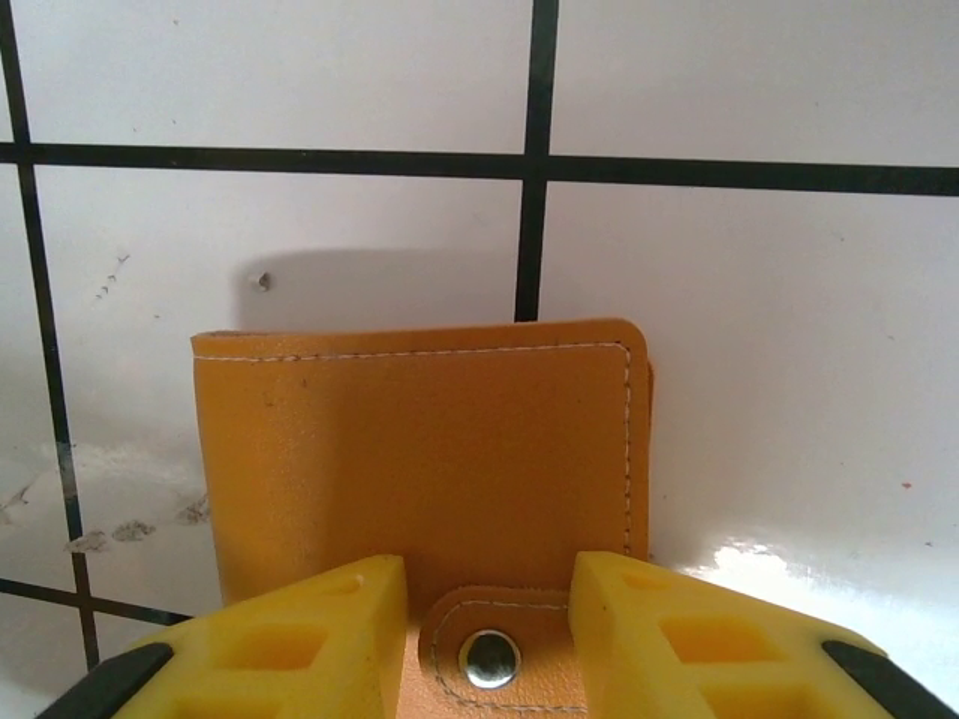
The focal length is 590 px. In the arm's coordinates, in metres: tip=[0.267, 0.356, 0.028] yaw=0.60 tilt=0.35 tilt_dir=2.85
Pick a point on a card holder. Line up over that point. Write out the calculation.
Card holder: pixel (420, 450)
Where the gripper would land: (492, 584)
Offset right in the image: about -0.011 m
Offset up in the image: about 0.022 m
Image right, in the arm's axes = (cos(yaw), sin(yaw)) = (cos(0.60), sin(0.60)) = (0.825, 0.565)
Image up, in the arm's axes = (-sin(yaw), cos(yaw)) = (-0.565, 0.825)
Move = offset right * image right + offset up * image up = -0.011 * (0.825, 0.565) + 0.022 * (-0.565, 0.825) = (-0.022, 0.012) m
New position = tip + move = (0.267, 0.356) + (-0.022, 0.012) = (0.245, 0.368) m
Distance to move = sqrt((-0.022)^2 + 0.012^2) = 0.025 m
Lined up before the move (within 0.02 m)? 0.025 >= 0.02, so no
